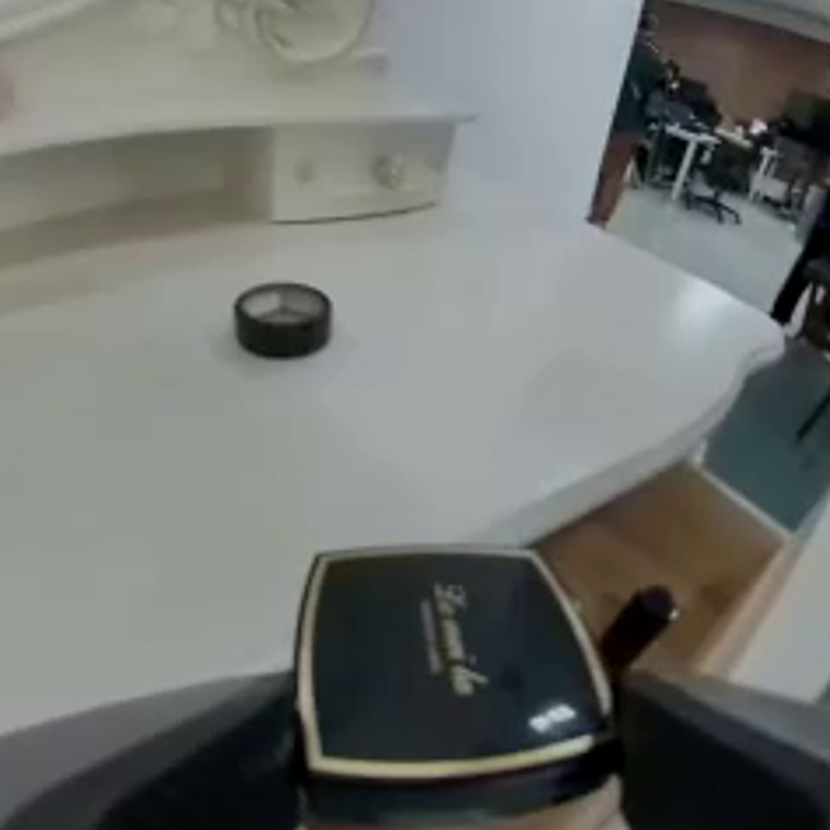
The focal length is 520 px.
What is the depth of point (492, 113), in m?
0.629
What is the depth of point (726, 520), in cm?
31.9
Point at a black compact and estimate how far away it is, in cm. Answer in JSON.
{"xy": [453, 695], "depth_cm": 9.5}
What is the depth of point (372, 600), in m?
0.107
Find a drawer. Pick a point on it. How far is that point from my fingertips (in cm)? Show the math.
Where the fingertips would meet: pixel (480, 661), depth ≈ 11.0 cm
Drawer: pixel (320, 169), depth ≈ 37.1 cm
Forward = object depth - fingertip depth = 37.1 - 11.0 = 26.1 cm
Right of the fingertips ≈ -10.2 cm
Down from the fingertips ≈ -24.3 cm
Total distance = sqrt(forward^2 + right^2 + down^2) = sqrt(26.1^2 + (-10.2)^2 + (-24.3)^2) = 37.1 cm
